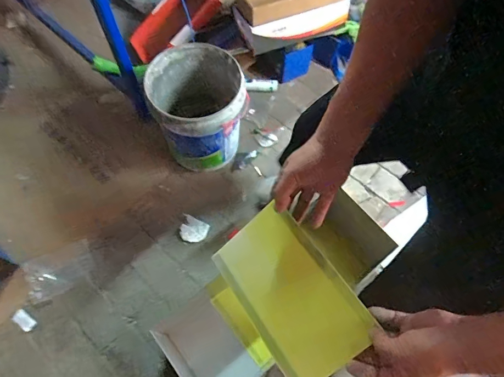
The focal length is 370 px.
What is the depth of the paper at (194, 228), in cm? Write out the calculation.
Endpoints: (180, 225), (207, 234)
True size ≈ 10.2 cm
Size in pixels = sqrt((207 - 180)^2 + (234 - 225)^2) = 28 px
Distance = focal length * true size / size in pixels = 370 * 10.2 / 28 = 134.8 cm
